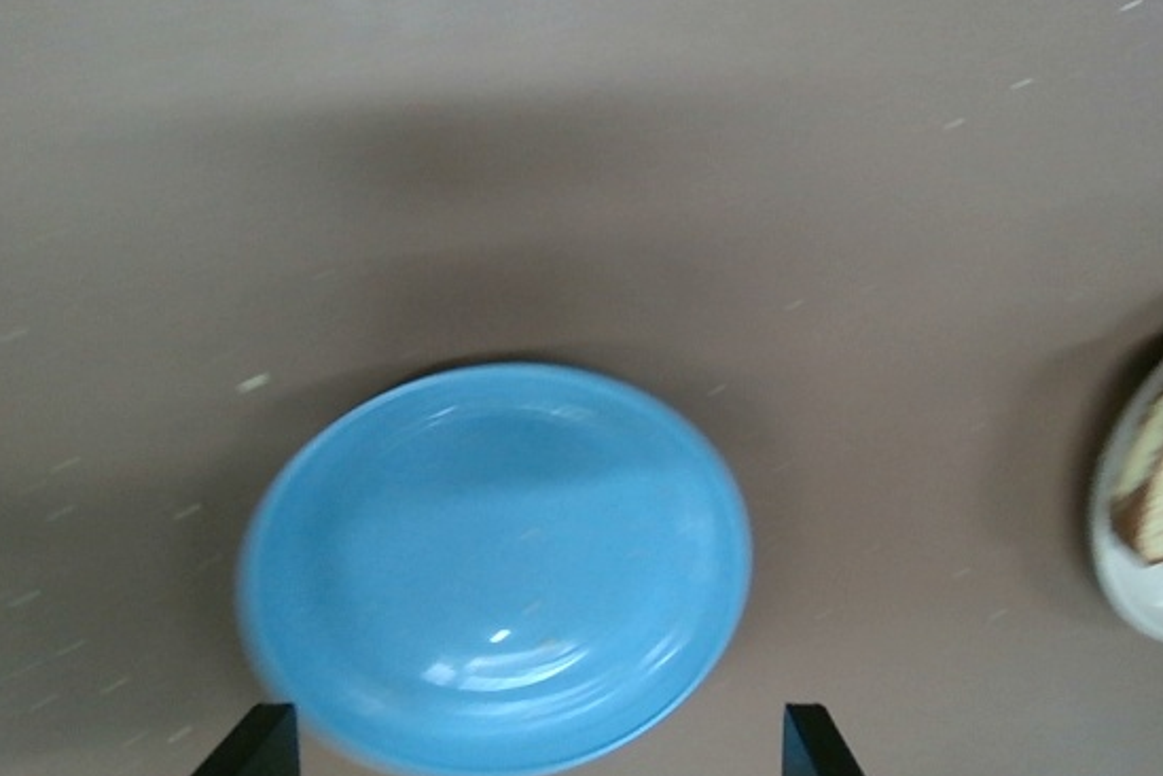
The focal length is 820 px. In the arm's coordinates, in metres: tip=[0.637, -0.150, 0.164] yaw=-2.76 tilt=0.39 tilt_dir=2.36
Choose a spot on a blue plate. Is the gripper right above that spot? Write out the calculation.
Blue plate: pixel (494, 567)
Spot straight below the gripper: (497, 392)
Gap right in the image ~ -0.006 m
Gap up in the image ~ -0.083 m
Image right, in the arm's axes = (cos(yaw), sin(yaw)) = (cos(-2.76), sin(-2.76)) = (-0.928, -0.372)
Image up, in the arm's axes = (-sin(yaw), cos(yaw)) = (0.372, -0.928)
Move = gap right * image right + gap up * image up = -0.006 * (-0.928, -0.372) + (-0.083) * (0.372, -0.928) = (-0.025, 0.079) m
Goal = tip + move = (0.637, -0.150) + (-0.025, 0.079) = (0.612, -0.071) m
Distance to move = sqrt((-0.025)**2 + 0.079**2) = 0.083 m
Lined up (within 0.02 m)? 0.083 >= 0.02, so no
